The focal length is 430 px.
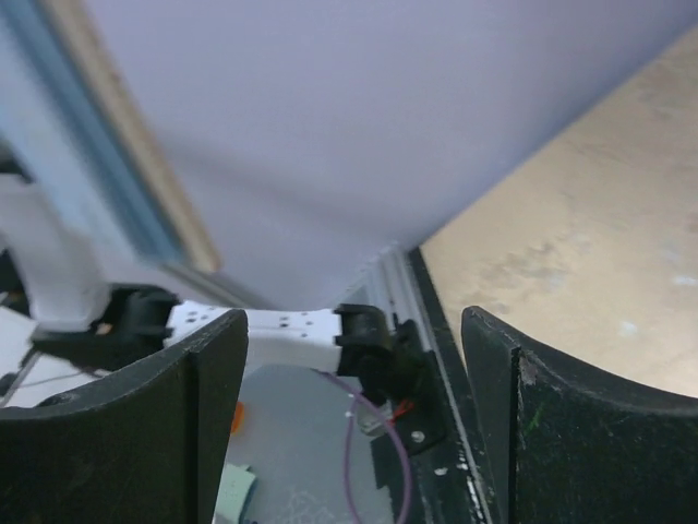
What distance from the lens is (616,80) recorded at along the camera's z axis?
62.9 cm

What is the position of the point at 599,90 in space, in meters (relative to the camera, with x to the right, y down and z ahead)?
(0.366, -0.267, 0.637)

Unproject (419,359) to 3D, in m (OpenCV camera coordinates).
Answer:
(0.086, 0.126, 0.587)

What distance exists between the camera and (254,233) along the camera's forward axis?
2.514ft

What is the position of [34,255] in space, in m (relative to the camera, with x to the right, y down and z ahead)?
(-0.290, -0.011, 0.381)

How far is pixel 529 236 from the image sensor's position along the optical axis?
590mm

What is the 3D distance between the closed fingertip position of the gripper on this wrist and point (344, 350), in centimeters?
35.9

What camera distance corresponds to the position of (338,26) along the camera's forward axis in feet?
1.87

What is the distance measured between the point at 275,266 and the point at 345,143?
27.6 centimetres

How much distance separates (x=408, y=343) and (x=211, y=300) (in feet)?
1.32

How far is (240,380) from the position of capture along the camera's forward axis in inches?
5.49

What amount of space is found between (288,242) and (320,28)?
0.36 metres

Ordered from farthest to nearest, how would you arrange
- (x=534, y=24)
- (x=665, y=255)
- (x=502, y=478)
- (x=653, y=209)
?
(x=534, y=24), (x=653, y=209), (x=665, y=255), (x=502, y=478)

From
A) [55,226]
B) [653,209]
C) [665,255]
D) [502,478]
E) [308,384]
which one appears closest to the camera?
[502,478]

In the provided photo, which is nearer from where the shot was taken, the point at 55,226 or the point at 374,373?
the point at 55,226

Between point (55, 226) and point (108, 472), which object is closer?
point (108, 472)

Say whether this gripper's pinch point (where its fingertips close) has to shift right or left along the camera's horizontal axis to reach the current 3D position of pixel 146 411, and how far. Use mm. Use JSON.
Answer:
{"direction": "left", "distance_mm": 37}

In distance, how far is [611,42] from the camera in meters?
0.60

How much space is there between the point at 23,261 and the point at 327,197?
0.45 metres

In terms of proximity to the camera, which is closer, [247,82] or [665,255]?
[665,255]

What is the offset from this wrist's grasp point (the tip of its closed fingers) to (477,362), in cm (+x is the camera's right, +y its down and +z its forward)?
(3.8, 1.3, -1.9)

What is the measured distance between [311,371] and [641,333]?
0.53 m

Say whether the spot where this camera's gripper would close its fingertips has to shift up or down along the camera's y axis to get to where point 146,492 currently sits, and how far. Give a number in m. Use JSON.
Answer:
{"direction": "down", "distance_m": 0.026}

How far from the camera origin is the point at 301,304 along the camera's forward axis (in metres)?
0.88

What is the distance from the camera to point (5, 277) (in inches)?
39.99

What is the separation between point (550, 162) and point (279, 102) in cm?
41.3

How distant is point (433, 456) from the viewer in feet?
1.66
